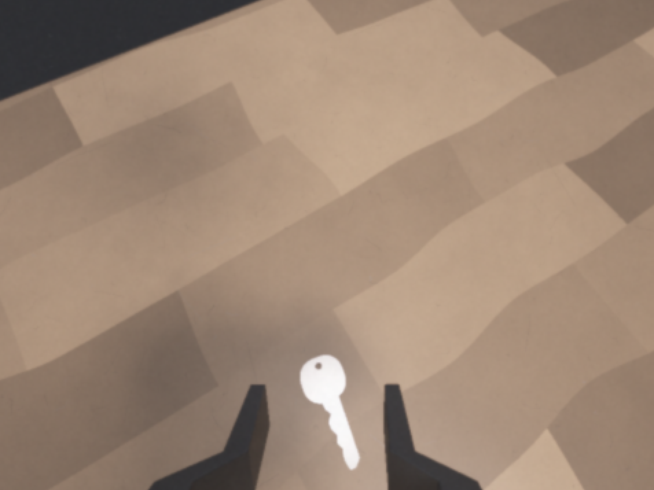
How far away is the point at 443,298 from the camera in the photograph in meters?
0.241

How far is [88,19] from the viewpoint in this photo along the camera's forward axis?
4.521ft

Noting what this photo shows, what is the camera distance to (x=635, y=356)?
0.227 m

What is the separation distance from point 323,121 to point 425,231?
0.330 feet

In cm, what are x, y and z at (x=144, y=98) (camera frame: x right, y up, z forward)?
(-12.1, 9.9, 29.3)

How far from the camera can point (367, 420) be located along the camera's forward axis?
0.220 meters

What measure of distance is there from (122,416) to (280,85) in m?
0.218

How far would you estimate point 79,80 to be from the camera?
0.980 ft

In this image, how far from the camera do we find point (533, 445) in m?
0.214

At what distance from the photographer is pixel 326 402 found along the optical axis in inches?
8.71

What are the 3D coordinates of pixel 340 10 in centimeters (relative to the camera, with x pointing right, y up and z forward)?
(1.1, 18.0, 32.1)

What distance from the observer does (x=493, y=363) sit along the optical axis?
0.228 meters

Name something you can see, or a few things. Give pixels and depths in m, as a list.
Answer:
- key (327, 394): 0.222 m
